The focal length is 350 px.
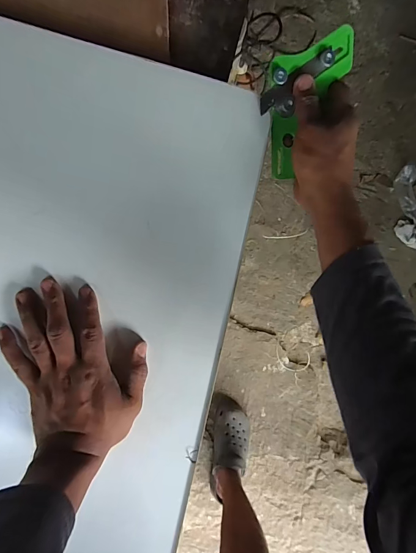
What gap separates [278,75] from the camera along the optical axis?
1.188 ft

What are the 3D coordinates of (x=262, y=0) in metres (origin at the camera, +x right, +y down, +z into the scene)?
(0.192, -0.978, 1.205)

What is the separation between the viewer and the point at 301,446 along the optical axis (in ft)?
3.985

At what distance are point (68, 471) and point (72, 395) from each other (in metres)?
0.066

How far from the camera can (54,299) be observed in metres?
0.359

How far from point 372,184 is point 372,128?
0.218 metres

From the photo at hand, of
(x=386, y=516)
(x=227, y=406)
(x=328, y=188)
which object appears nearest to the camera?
(x=386, y=516)

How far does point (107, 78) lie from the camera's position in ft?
1.223

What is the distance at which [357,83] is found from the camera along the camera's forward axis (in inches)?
49.64

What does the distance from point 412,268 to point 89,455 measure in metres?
1.278

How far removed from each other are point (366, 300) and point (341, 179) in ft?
0.397

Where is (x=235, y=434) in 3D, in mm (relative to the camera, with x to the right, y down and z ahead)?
(90, 504, 1118)

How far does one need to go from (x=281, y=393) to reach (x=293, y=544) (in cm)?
51.7

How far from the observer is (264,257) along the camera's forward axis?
4.007ft

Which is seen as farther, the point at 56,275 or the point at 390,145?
the point at 390,145

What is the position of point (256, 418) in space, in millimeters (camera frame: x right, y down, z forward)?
(169, 490, 1211)

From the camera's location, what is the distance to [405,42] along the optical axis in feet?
4.206

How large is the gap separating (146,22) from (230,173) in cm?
19.4

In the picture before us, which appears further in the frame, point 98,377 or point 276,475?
point 276,475

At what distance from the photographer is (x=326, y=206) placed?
350 millimetres

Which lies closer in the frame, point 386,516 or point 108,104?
point 386,516

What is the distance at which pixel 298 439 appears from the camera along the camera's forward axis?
1.219m

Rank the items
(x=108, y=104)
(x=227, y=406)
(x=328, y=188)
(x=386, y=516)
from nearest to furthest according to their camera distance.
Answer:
(x=386, y=516), (x=328, y=188), (x=108, y=104), (x=227, y=406)
